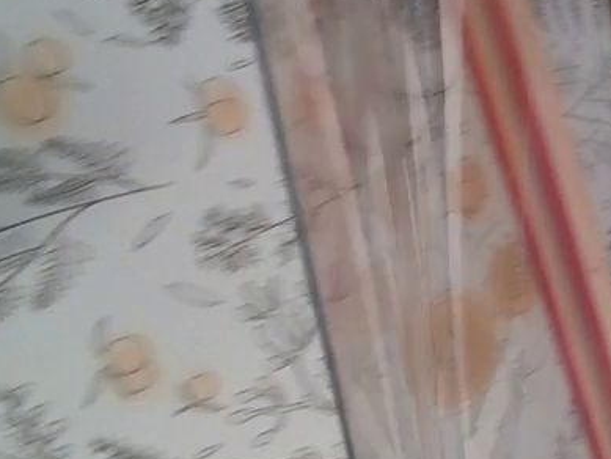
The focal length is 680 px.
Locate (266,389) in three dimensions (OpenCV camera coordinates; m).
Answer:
(-0.010, 0.042, 0.182)

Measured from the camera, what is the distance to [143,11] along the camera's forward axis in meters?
0.177

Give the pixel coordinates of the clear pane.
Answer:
(402, 285)

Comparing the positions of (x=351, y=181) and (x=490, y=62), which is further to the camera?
(x=490, y=62)

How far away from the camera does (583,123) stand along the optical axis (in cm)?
27.9

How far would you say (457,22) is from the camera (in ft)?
0.786

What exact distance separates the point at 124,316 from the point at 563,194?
0.528 feet

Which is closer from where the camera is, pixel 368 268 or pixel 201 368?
pixel 201 368

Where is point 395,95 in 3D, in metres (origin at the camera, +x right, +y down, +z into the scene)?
(0.030, -0.043, 0.221)

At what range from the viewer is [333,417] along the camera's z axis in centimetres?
19.3

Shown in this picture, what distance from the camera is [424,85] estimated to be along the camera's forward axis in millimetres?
228

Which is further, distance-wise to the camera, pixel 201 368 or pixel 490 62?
pixel 490 62

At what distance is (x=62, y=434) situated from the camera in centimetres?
15.5

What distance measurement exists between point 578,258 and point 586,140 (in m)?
0.063

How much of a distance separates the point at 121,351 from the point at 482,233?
0.427 feet

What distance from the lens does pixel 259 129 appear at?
0.191m

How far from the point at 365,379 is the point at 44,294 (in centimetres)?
9.1

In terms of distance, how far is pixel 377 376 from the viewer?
204 mm
